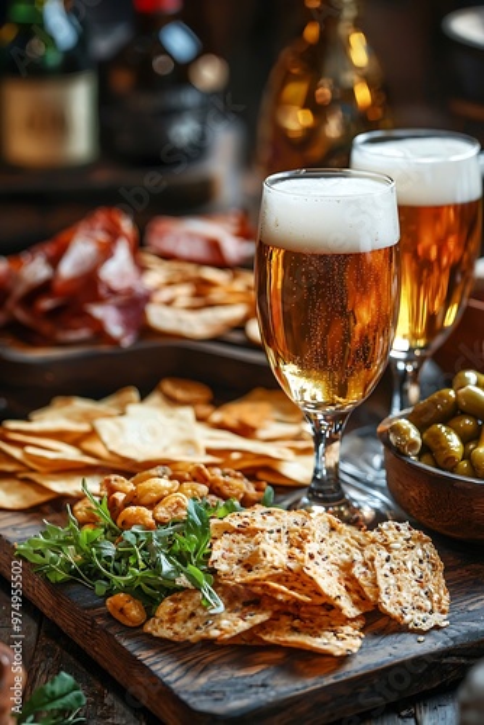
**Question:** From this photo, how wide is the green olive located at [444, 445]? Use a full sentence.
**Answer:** Edge to edge, the green olive located at [444, 445] spans 1.6 cm.

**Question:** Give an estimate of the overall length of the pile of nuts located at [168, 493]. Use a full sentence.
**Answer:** Measured end to end, the pile of nuts located at [168, 493] is approximately 10.2 cm.

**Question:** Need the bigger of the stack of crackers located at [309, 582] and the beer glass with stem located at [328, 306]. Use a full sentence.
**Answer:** Size-wise, of the stack of crackers located at [309, 582] and the beer glass with stem located at [328, 306], the bigger one is the beer glass with stem.

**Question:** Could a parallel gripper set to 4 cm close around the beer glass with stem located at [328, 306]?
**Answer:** No.

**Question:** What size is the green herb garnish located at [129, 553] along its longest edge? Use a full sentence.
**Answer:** The longest side of the green herb garnish located at [129, 553] is approximately 12.8 cm.

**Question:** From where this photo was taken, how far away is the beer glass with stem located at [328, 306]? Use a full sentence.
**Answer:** The camera sees the beer glass with stem located at [328, 306] at a depth of 95.9 cm.

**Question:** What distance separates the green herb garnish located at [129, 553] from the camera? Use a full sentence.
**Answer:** The estimated depth of the green herb garnish located at [129, 553] from the camera is 95.8 cm.

